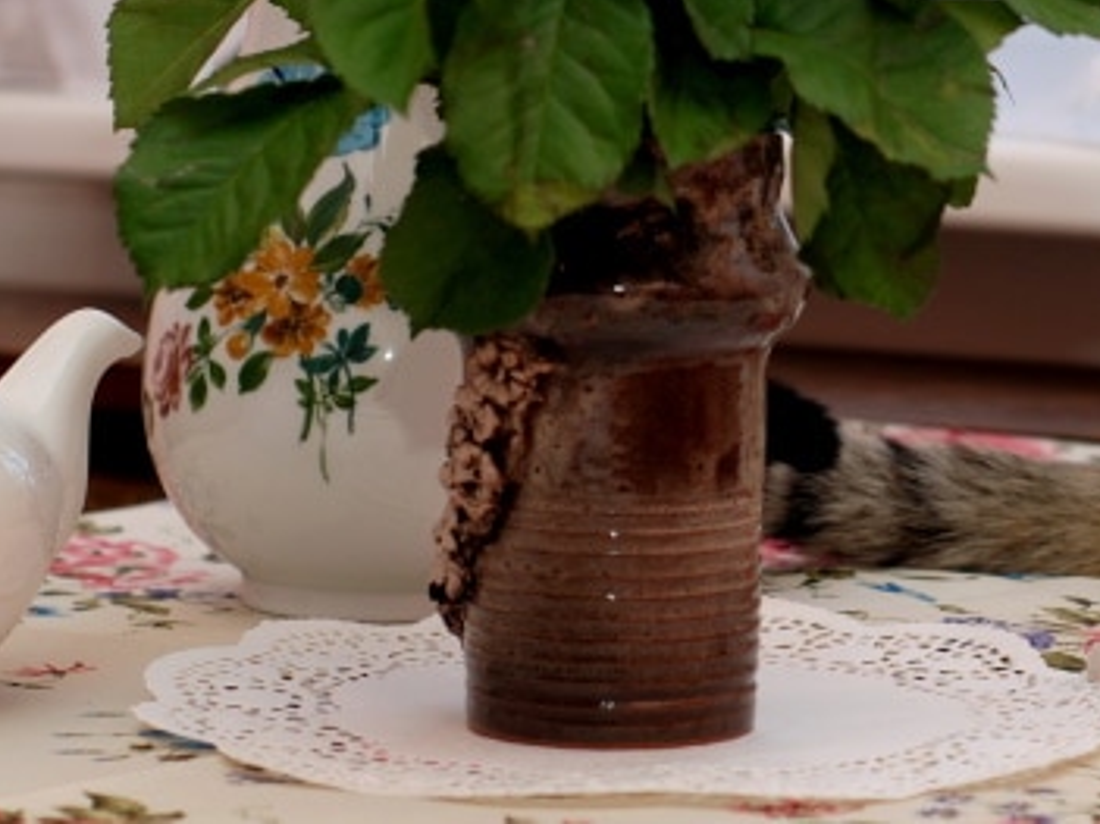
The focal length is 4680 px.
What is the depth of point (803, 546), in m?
1.527
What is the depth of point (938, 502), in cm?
153.4
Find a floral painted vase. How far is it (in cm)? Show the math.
Location: (308, 402)
Endpoints: (302, 615), (358, 126)
Apparent size = √((358 − 302)² + (615 − 126)²) = 492 px
Real size ≈ 14.3 cm
Distance = focal length × real size / apparent size = 4680 × 14.3 / 492 = 136.0 cm
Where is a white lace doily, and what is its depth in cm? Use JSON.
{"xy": [794, 740], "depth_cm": 121.0}
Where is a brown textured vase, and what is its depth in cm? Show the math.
Location: (625, 471)
Endpoints: (562, 740), (700, 164)
Apparent size = √((700 − 562)² + (740 − 164)²) = 592 px
Real size ≈ 15.0 cm
Distance = focal length × real size / apparent size = 4680 × 15.0 / 592 = 118.6 cm
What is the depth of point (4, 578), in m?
1.217
